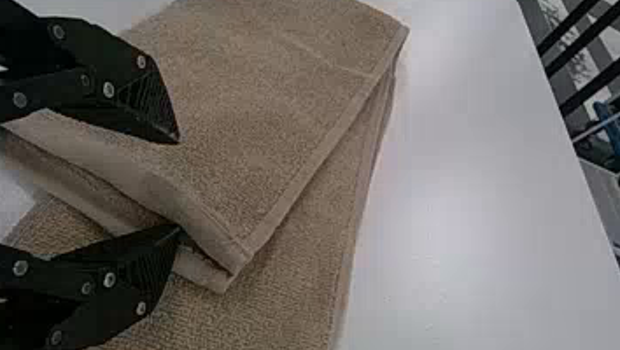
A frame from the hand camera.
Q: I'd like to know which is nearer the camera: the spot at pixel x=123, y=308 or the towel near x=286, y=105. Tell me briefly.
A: The spot at pixel x=123, y=308 is nearer.
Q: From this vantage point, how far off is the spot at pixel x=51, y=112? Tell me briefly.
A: 207mm or so.
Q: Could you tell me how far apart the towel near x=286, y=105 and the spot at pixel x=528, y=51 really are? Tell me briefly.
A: 441mm or so.
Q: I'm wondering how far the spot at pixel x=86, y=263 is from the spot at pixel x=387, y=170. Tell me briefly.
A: I get 218mm.
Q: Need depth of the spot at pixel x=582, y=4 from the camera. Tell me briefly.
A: Approximately 1703mm.
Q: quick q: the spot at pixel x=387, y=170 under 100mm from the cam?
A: No
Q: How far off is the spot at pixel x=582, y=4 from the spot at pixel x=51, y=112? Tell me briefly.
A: I'd say 2155mm.
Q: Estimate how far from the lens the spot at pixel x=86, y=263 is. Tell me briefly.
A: The spot at pixel x=86, y=263 sits about 139mm away.
